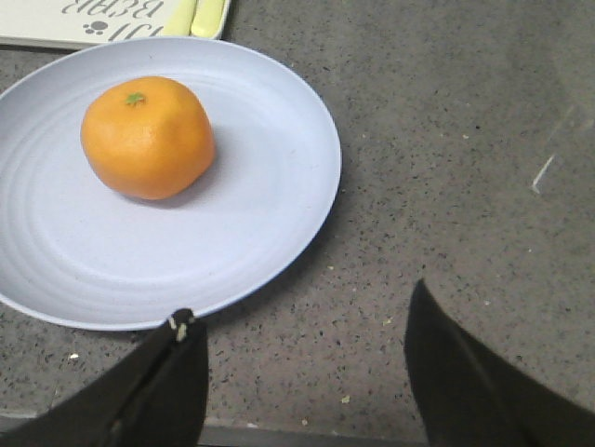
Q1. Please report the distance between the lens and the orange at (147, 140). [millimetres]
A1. Roughly 247 millimetres.

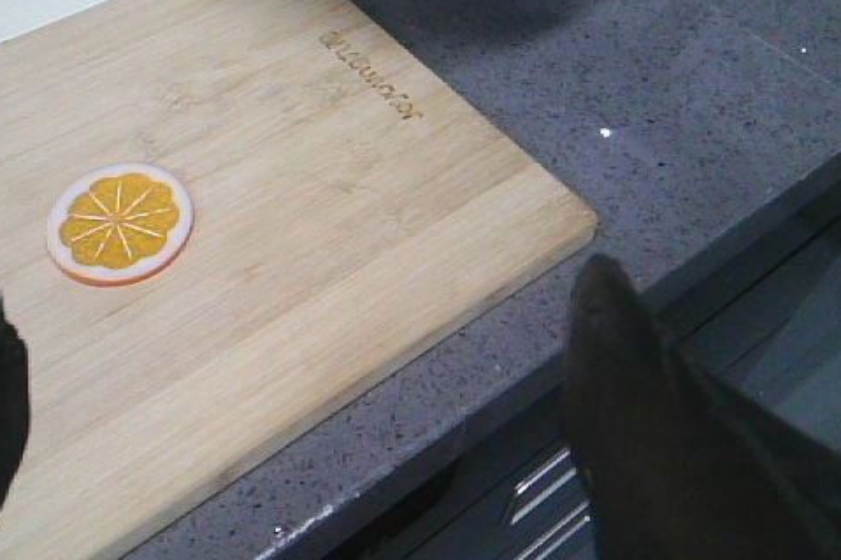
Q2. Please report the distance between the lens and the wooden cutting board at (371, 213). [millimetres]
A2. Roughly 347 millimetres.

